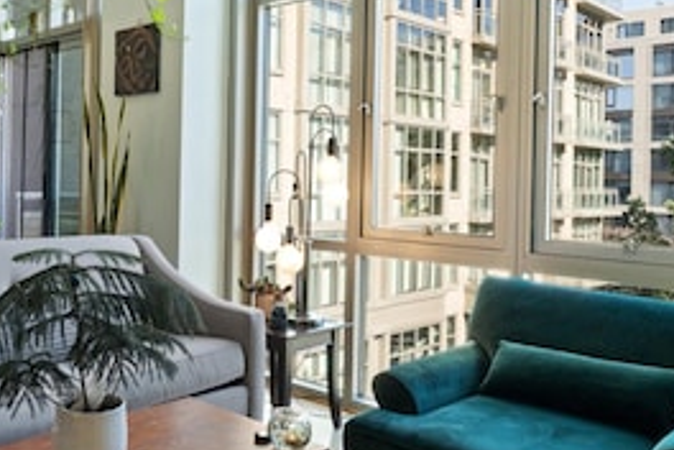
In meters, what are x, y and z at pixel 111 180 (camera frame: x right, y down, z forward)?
(-1.50, -0.29, 4.61)

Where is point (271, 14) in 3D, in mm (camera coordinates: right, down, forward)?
(-411, -1280, 4358)

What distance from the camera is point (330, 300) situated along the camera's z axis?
4.21 meters

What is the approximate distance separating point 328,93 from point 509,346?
1.86 meters

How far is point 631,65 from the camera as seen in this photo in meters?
3.22

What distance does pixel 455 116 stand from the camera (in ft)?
12.2

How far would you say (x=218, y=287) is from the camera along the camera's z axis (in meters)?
4.52

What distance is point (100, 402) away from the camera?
1818 mm

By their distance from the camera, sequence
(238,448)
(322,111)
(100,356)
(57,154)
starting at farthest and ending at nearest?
(57,154), (322,111), (238,448), (100,356)

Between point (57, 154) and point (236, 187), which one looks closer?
point (236, 187)

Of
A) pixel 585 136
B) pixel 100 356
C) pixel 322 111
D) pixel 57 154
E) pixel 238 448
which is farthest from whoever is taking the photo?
pixel 57 154

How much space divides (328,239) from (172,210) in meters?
0.94

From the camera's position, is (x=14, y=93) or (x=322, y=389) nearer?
(x=322, y=389)

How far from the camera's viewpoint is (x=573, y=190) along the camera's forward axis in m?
3.39

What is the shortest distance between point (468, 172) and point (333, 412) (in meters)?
1.36

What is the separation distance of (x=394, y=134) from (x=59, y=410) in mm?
2572

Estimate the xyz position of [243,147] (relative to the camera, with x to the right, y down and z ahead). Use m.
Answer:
(-0.59, -0.48, 4.44)

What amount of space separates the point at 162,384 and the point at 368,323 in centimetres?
153

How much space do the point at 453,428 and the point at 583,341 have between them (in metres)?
0.72

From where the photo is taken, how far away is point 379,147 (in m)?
4.01

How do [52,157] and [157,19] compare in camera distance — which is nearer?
[157,19]

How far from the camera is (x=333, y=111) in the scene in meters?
4.16

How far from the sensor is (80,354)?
1.69 meters
